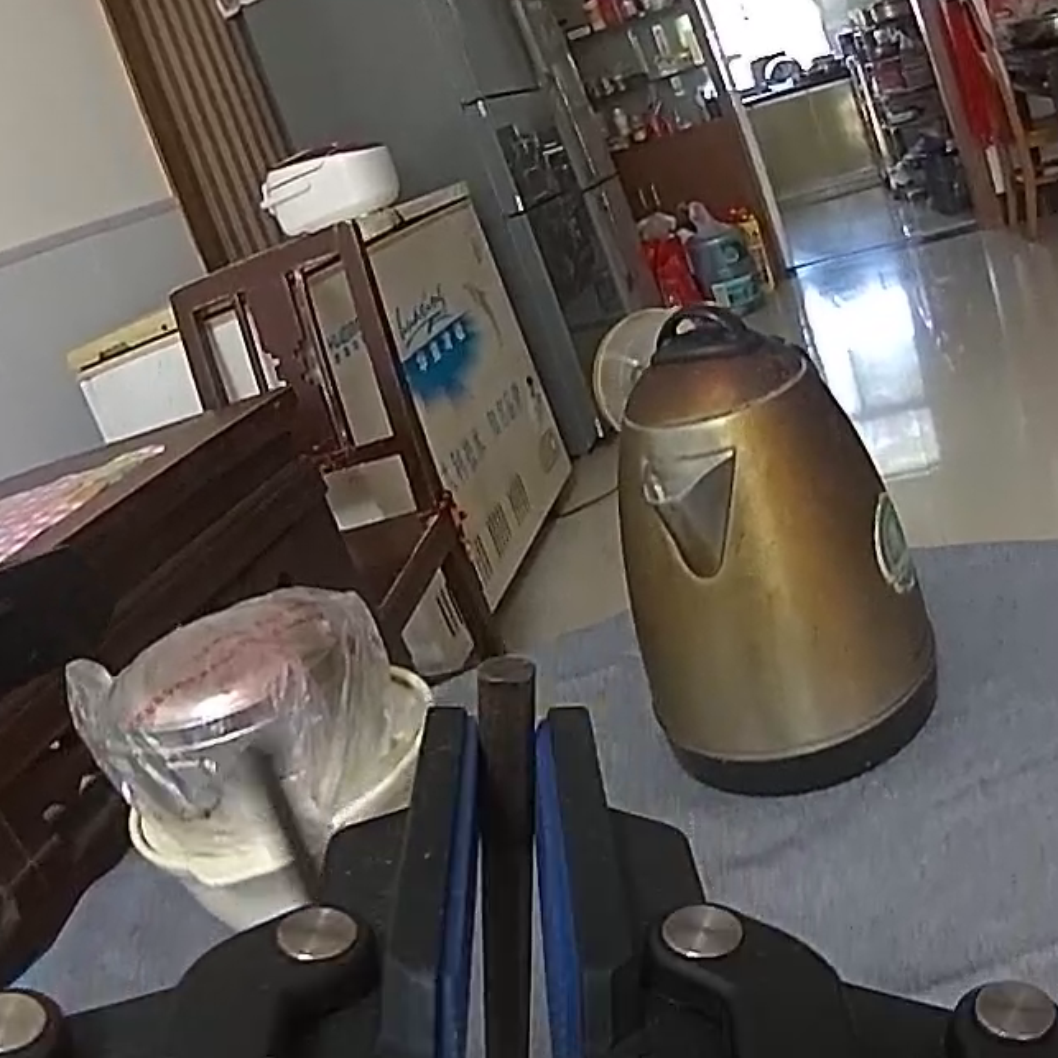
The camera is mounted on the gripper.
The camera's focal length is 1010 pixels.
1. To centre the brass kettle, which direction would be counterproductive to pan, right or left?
left
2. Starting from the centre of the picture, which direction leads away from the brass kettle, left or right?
left
